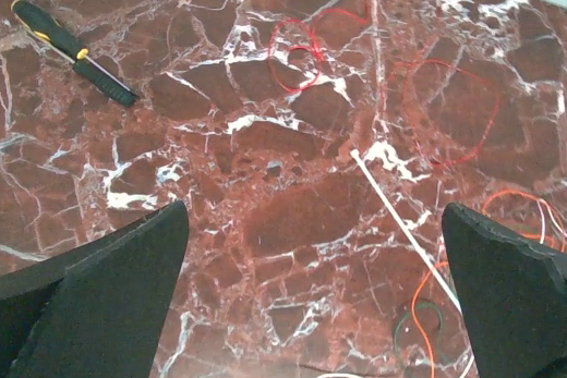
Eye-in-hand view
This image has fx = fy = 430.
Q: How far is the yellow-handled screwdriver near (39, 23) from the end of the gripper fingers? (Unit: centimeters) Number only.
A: 44.3
